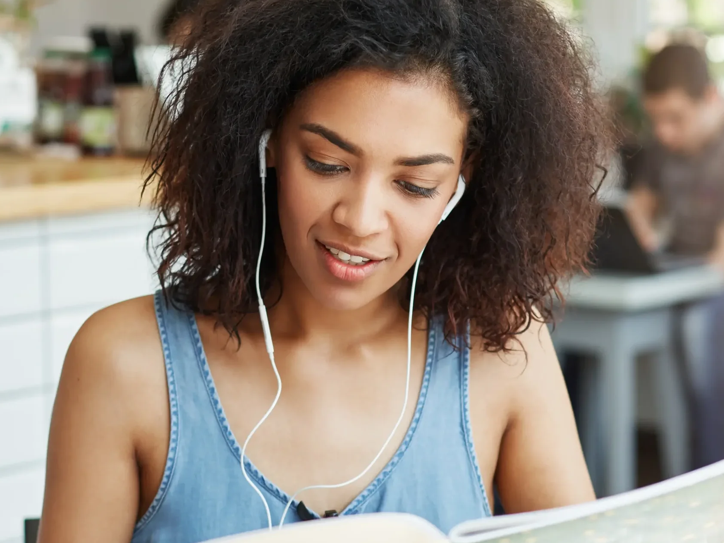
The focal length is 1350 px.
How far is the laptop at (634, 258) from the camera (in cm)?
335.4
